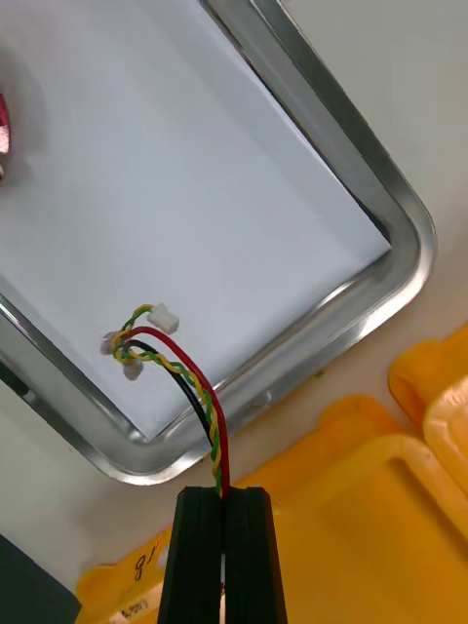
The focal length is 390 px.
> hey which is further back, the surface at x=384, y=454 or the surface at x=142, y=462
Looks like the surface at x=142, y=462.
> Give me the depth of the surface at x=176, y=301. Roughly is fine.
About 25 centimetres.
> Is the surface at x=49, y=102 nearer the camera than the surface at x=281, y=408, or is it the reverse?
That would be the surface at x=49, y=102.
> What's the spatial distance between the surface at x=281, y=408 and the surface at x=176, y=301? Roughly is fine.
11 centimetres or so.
> Report the point-to-point distance between the surface at x=384, y=454 and the surface at x=313, y=201. Roughly is fine.
Estimated: 15 centimetres.
> How far away from the viewer does the surface at x=313, y=201 sit? Roughly is fine.
24 centimetres.
> what depth is the surface at x=51, y=375 at
Roughly is fine.
About 26 centimetres.
